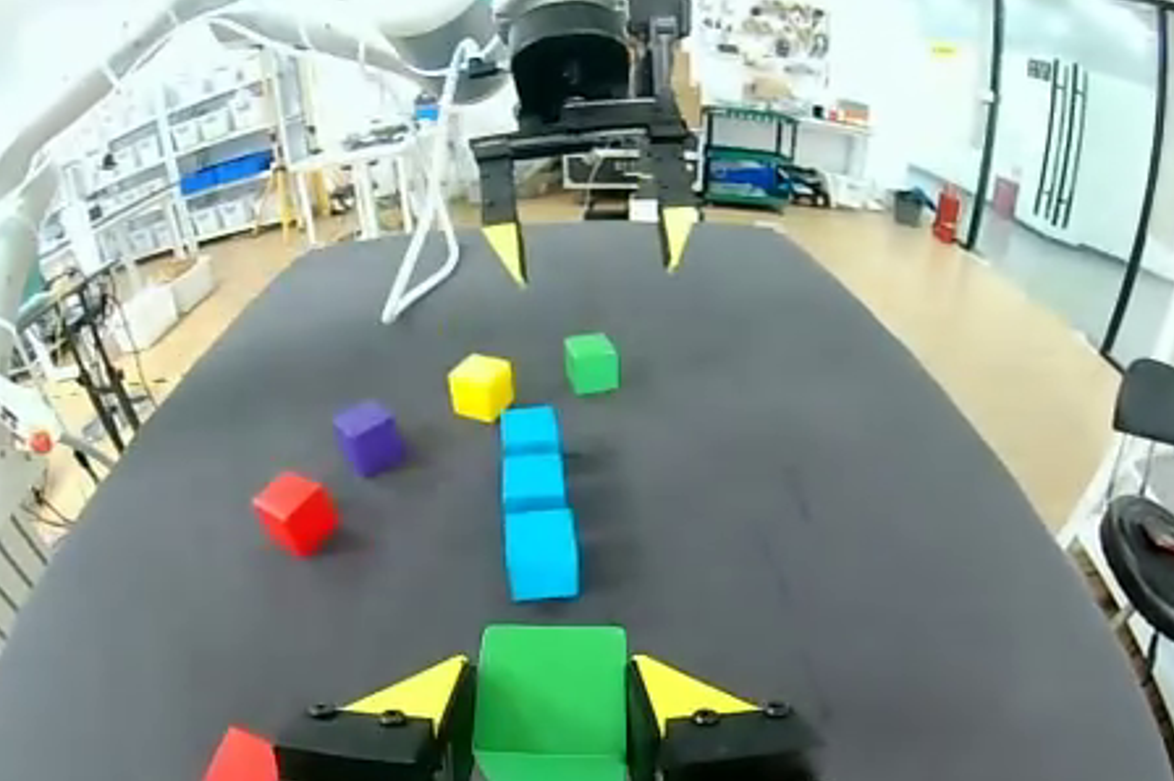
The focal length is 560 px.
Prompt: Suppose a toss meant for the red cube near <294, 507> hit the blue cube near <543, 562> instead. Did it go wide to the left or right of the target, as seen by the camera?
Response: Right.

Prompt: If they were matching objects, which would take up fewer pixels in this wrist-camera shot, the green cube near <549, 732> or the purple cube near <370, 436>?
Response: The purple cube.

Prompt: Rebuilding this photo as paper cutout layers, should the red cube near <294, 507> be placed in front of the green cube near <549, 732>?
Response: No.

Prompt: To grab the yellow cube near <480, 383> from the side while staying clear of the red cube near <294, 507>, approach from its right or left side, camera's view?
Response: Right.

